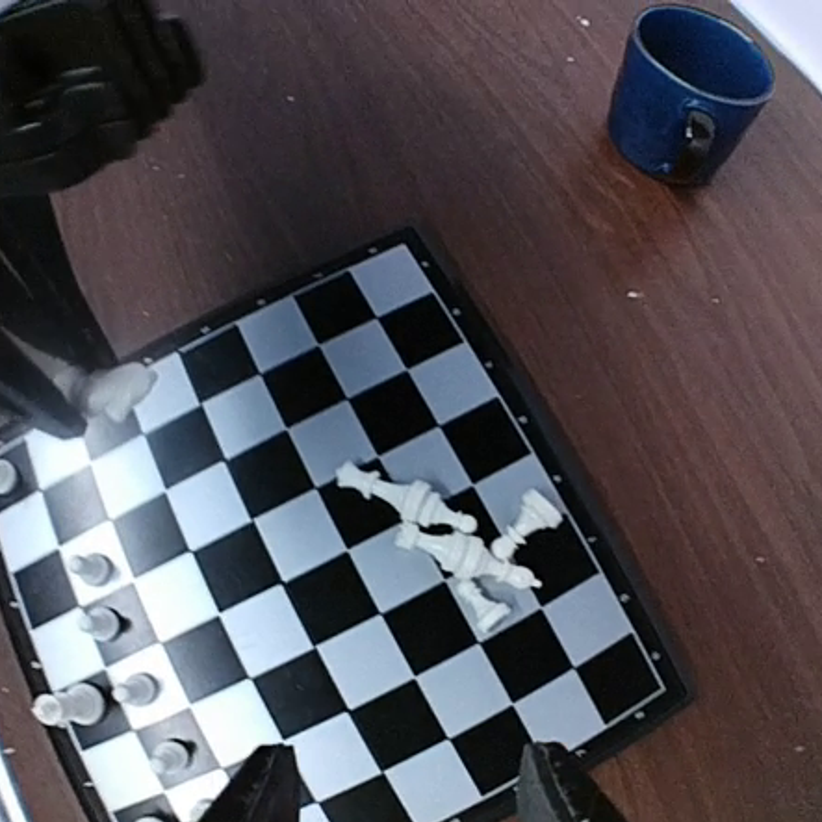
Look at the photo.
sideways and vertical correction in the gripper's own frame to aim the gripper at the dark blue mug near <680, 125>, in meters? Right by 0.154m, up by 0.129m
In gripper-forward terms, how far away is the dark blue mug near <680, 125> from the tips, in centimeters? Around 28.1cm
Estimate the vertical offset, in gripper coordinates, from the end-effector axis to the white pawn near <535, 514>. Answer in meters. Down by 0.047m
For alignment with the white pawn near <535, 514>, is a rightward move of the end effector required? Yep
